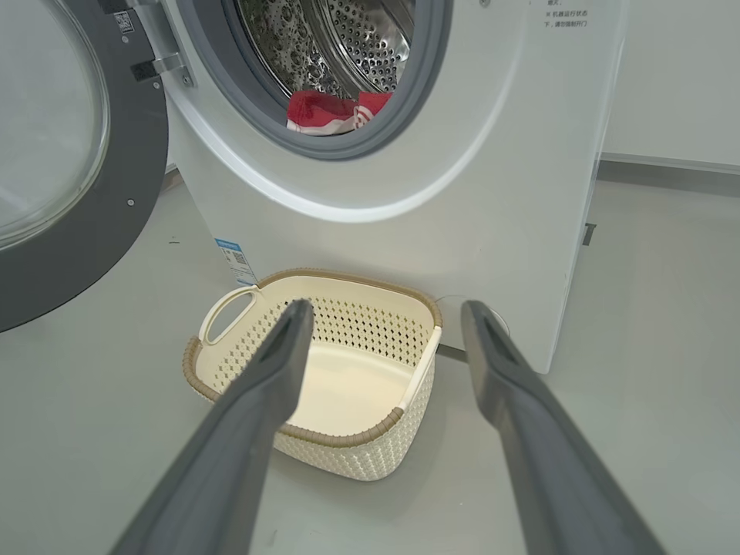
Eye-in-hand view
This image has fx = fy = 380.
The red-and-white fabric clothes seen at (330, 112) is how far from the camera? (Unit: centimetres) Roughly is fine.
Roughly 50 cm.

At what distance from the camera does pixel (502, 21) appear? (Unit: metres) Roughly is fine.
Roughly 0.30 m.

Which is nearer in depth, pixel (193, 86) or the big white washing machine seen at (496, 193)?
The big white washing machine seen at (496, 193).

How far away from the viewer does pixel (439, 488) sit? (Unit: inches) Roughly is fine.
Roughly 15 in.

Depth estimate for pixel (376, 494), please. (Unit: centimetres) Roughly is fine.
Roughly 40 cm.

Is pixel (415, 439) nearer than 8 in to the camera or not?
No.

